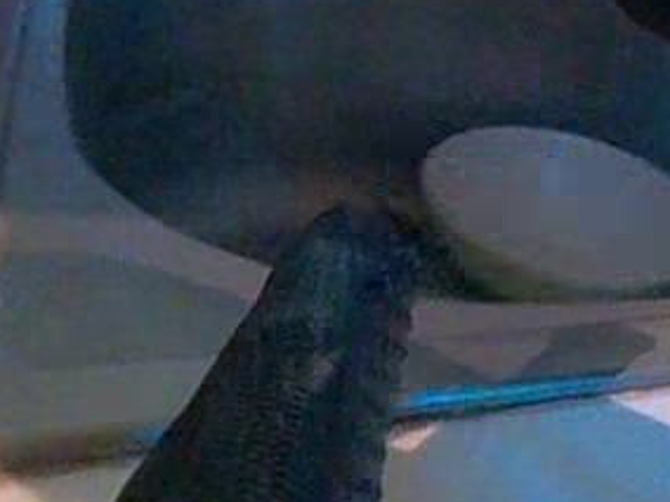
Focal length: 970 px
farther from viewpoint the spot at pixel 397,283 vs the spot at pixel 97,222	The spot at pixel 97,222
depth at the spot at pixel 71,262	225 millimeters
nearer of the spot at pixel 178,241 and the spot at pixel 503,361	The spot at pixel 503,361
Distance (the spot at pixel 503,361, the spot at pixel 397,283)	108 millimeters
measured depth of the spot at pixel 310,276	83 millimeters
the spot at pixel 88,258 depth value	228 millimeters
